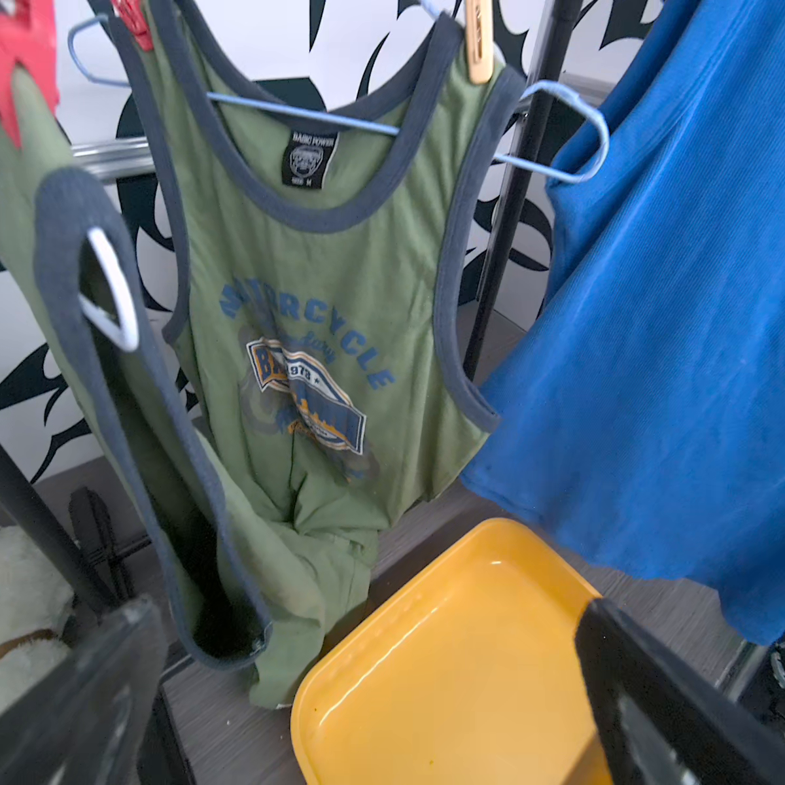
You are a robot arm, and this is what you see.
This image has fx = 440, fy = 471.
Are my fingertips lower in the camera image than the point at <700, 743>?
No.
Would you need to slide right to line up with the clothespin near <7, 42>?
No
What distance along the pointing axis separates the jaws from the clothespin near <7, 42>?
Around 6.4 centimeters to go.
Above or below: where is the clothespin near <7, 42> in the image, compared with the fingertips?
In the image, the clothespin near <7, 42> is above the fingertips.
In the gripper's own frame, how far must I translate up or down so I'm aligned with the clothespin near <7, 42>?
Move the gripper 10.8 centimeters up.
